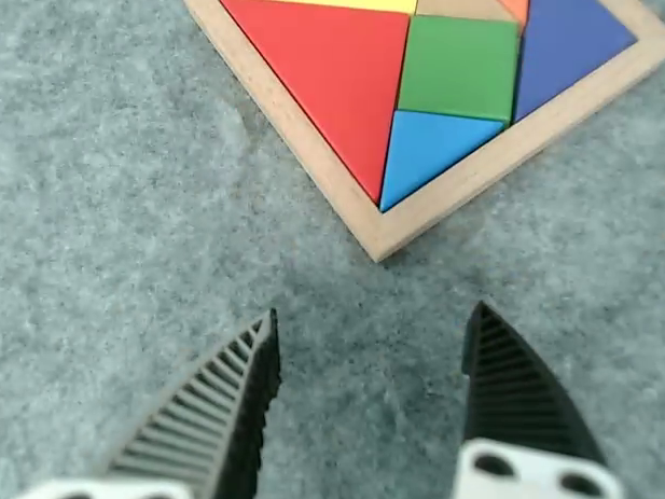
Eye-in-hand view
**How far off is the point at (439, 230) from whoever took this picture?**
about 15.9 cm

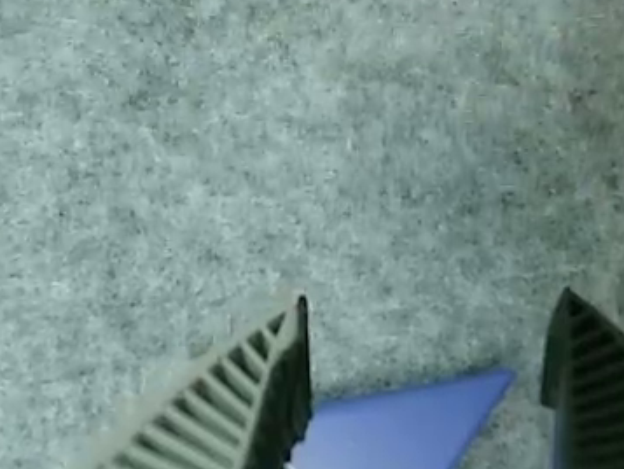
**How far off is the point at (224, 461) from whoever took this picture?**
about 9.3 cm

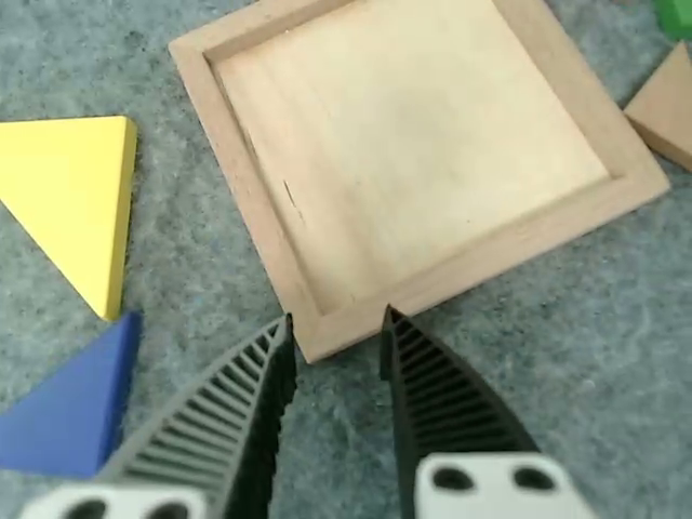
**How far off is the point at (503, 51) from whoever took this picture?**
about 15.3 cm

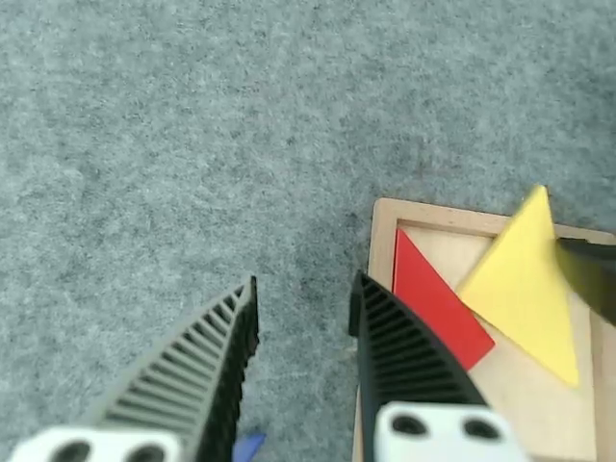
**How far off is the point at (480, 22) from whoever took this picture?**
about 22.1 cm

